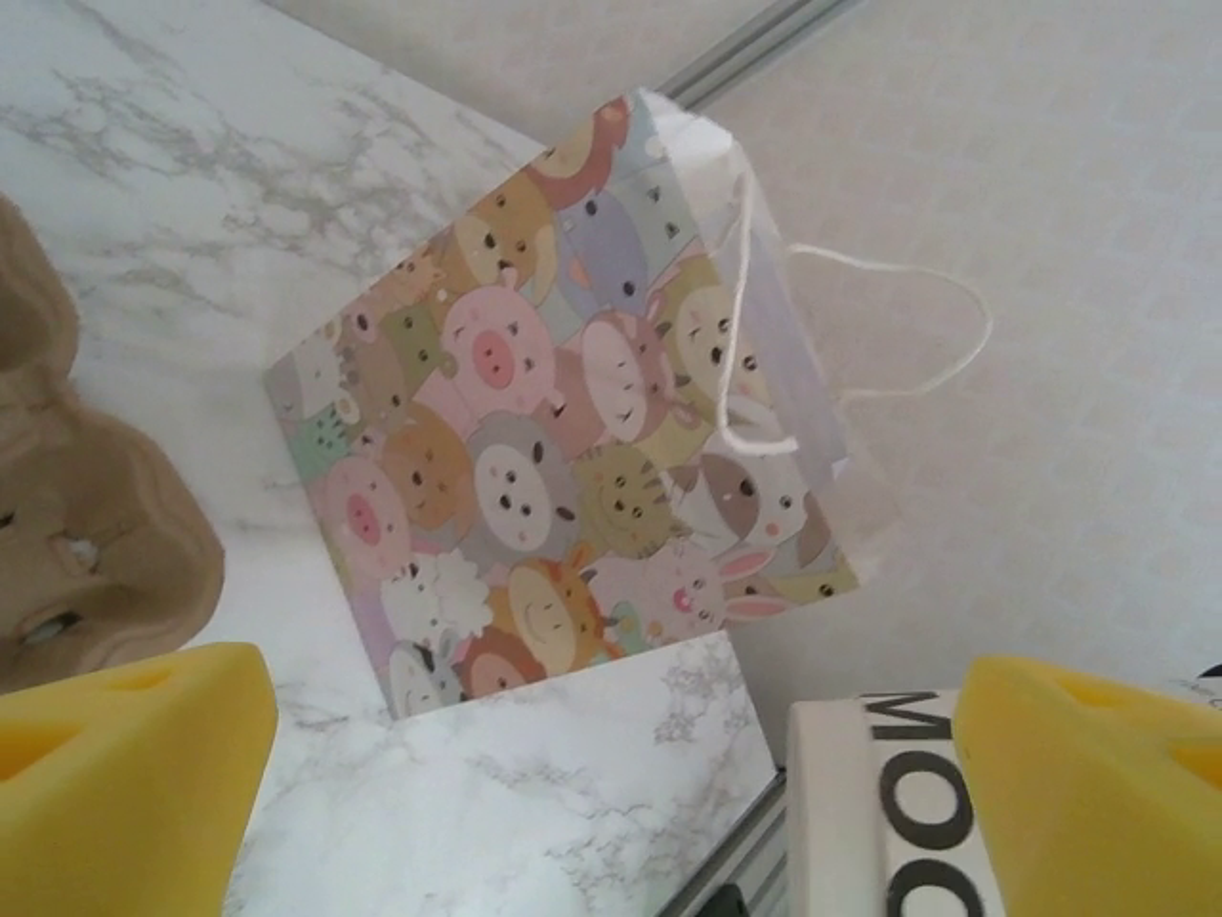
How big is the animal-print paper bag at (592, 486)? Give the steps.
True span ≈ 20.8 cm
Edges: (482, 198), (654, 646)
Span in pixels = √((654 - 482)² + (646 - 198)²) = 480 px
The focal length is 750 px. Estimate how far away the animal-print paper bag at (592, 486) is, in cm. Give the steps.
Distance from the camera = focal length · true span / span in pixels = 750 · 20.8 / 480 = 32.5 cm
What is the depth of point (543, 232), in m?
0.313
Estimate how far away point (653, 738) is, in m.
0.593
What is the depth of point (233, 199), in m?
0.451
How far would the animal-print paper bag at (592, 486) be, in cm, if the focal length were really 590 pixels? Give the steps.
Distance from the camera = focal length · true span / span in pixels = 590 · 20.8 / 480 = 25.6 cm
